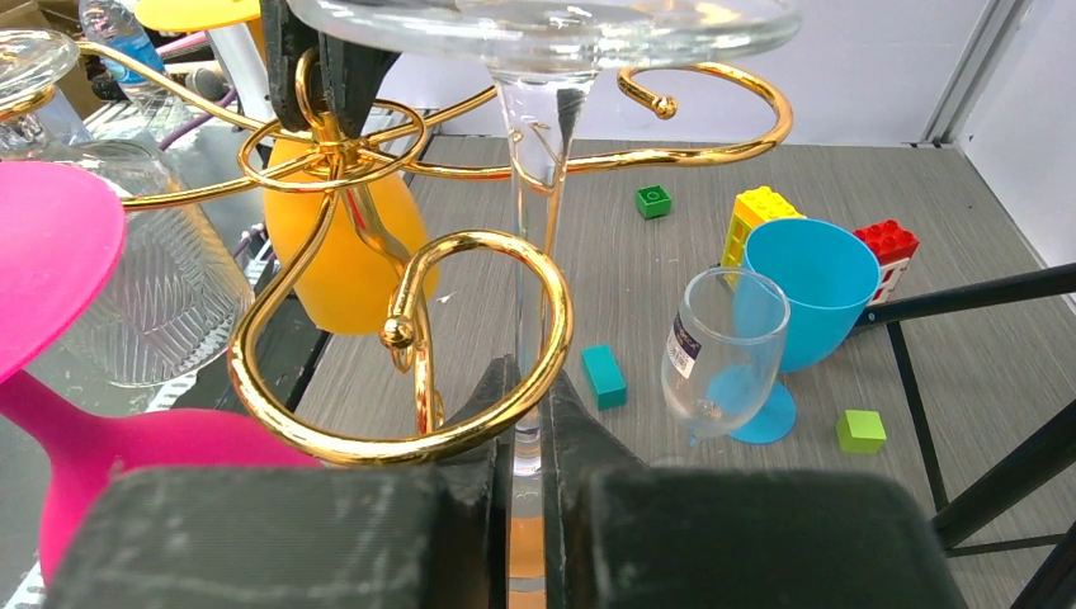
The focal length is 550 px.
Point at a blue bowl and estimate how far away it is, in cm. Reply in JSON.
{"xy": [801, 250], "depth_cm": 38.4}
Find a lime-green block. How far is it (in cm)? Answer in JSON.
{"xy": [860, 432], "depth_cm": 41.5}
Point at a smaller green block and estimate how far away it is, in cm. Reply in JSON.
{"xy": [651, 197], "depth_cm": 64.2}
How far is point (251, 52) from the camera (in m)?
0.46
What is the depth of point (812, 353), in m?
0.35
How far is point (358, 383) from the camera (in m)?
0.50
